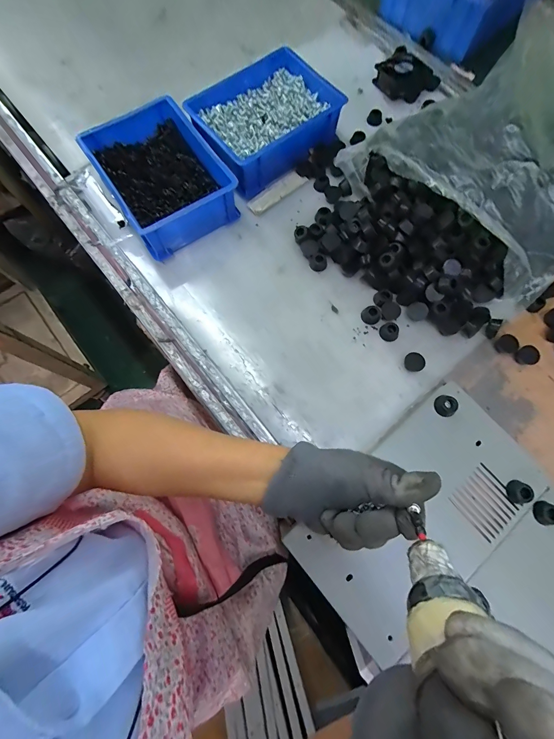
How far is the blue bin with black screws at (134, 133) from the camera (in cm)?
45.6
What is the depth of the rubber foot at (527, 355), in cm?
41.2
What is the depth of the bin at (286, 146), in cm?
49.5
